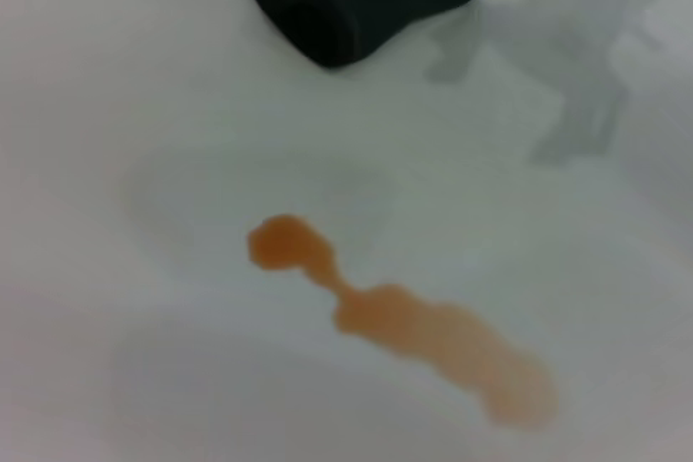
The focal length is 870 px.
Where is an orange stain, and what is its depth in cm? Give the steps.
Location: (441, 334)
Edge pixels: (252, 232), (555, 409)
Size in the image = √((555 - 252)² + (409 - 232)²) = 351 px
Real size ≈ 13.1 cm
Distance from the camera = focal length · real size / size in the image = 870 · 13.1 / 351 = 32.5 cm
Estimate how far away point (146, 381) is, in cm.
29.6
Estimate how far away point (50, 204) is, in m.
0.338
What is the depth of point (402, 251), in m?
0.346
